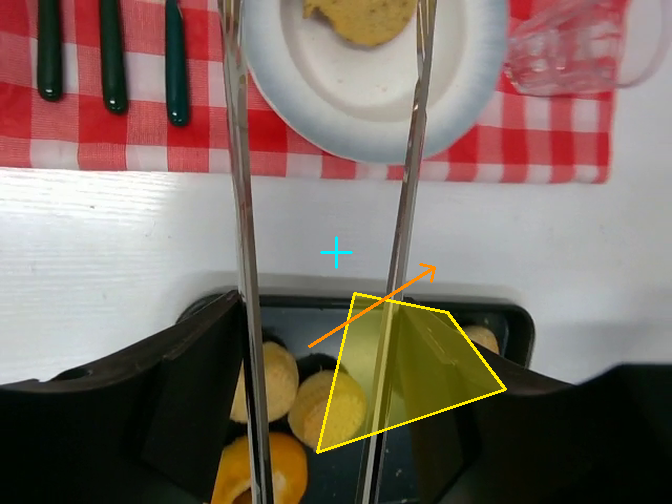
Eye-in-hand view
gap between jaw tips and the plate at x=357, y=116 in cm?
About 19.8 cm
